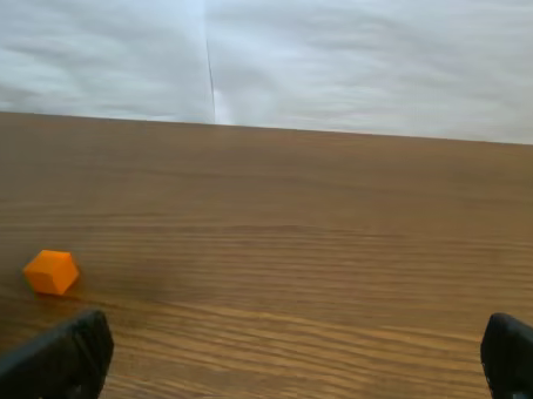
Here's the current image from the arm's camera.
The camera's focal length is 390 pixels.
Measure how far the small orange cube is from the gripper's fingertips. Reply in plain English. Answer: About 299 millimeters.
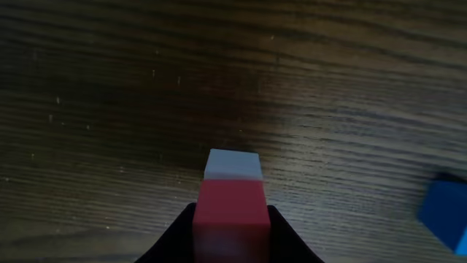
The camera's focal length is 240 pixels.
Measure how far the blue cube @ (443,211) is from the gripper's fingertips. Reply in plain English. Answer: About 113 millimeters.
